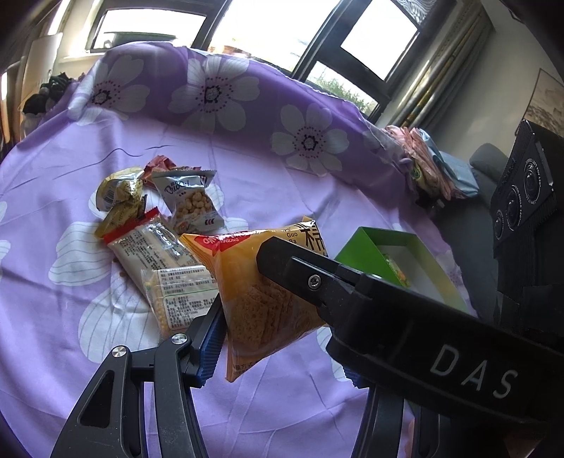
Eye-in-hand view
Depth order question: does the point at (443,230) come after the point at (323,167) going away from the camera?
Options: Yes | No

Yes

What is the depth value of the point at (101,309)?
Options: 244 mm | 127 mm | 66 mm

127 mm

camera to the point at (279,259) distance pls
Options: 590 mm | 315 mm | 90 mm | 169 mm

90 mm

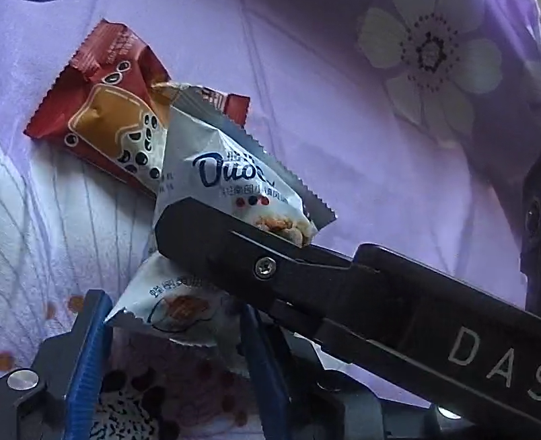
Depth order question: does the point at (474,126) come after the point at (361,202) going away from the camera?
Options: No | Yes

Yes

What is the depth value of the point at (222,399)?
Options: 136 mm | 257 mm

136 mm

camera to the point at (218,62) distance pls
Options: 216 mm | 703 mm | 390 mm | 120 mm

216 mm

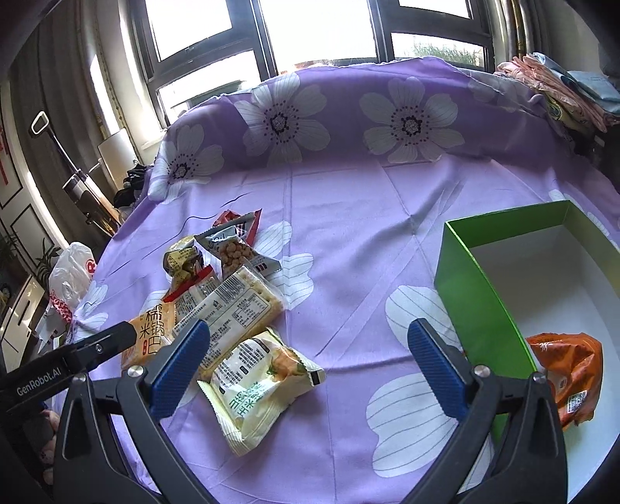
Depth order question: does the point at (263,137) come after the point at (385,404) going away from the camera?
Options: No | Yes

Yes

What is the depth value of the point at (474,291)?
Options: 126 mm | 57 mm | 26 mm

126 mm

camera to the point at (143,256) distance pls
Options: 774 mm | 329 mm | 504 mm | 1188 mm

329 mm

